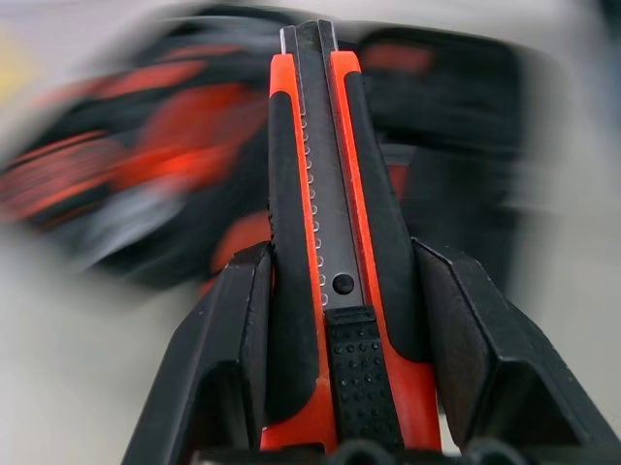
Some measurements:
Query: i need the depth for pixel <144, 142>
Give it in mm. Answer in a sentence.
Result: Pixel <144, 142> lies at roughly 224mm from the camera.
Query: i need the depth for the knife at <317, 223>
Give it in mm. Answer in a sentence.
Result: The knife at <317, 223> lies at roughly 94mm from the camera.
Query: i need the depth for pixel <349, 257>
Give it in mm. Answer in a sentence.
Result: Pixel <349, 257> lies at roughly 89mm from the camera.
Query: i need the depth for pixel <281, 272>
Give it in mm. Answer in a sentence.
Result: Pixel <281, 272> lies at roughly 85mm from the camera.
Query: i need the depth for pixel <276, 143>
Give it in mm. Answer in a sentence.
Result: Pixel <276, 143> lies at roughly 106mm from the camera.
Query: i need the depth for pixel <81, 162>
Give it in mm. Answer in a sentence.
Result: Pixel <81, 162> lies at roughly 215mm from the camera.
